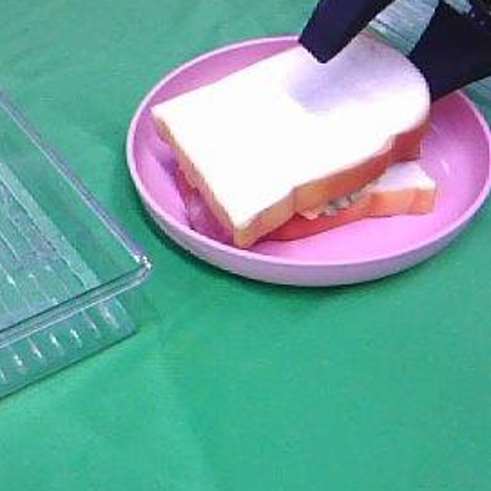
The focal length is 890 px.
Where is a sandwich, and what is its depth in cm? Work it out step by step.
Position in the image: (298, 145)
Edges: (179, 165), (427, 115)
Span in pixels = √((427 − 179)² + (165 − 115)²) = 253 px
True span ≈ 14.0 cm
Depth = focal length × true span / span in pixels = 890 × 14.0 / 253 = 49.2 cm
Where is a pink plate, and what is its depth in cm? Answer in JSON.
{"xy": [383, 245], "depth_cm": 49.9}
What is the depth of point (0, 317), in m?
0.479
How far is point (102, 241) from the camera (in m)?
0.471
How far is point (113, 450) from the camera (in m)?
0.424
